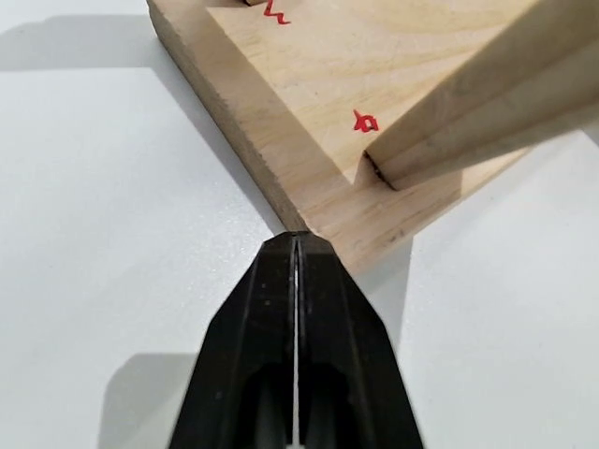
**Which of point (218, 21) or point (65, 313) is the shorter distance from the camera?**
Point (65, 313).

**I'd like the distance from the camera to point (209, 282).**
11.4 centimeters.

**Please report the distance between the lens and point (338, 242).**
10.3 centimeters.

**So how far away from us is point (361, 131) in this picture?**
12.1 centimeters.

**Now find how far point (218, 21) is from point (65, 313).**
13.6 centimeters.

